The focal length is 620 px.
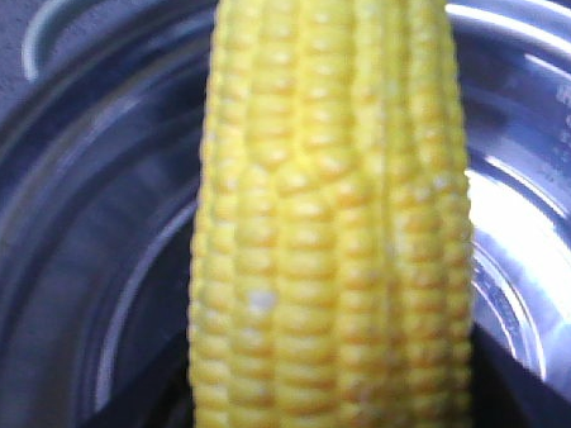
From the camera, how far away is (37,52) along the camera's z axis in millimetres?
212

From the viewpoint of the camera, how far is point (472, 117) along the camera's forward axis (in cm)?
23.0

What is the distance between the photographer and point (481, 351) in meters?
0.094

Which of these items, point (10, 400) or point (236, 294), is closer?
point (236, 294)

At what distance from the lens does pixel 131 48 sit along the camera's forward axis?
197 mm

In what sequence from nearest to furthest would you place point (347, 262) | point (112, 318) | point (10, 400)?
point (347, 262) < point (10, 400) < point (112, 318)

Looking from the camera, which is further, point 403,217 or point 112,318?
point 112,318

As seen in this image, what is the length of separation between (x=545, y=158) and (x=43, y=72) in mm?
170

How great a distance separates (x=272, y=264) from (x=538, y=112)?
0.526ft

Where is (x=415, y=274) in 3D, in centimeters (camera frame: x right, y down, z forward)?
(1.8, 0.9, 8.8)

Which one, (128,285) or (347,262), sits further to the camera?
(128,285)

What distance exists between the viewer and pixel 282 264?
0.279 ft

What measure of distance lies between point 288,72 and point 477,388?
0.173 ft

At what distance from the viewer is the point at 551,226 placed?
229mm

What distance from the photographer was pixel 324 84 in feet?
0.287

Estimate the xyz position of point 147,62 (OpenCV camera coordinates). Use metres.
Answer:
(-0.043, -0.048, 0.199)

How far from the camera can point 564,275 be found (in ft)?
0.741

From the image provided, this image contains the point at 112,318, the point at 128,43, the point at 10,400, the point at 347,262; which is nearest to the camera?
the point at 347,262

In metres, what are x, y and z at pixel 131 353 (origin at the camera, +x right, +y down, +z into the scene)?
(-0.055, 0.050, 0.229)

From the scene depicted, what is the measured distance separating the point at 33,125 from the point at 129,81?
0.032 m

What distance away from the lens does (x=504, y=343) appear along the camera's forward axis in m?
0.233
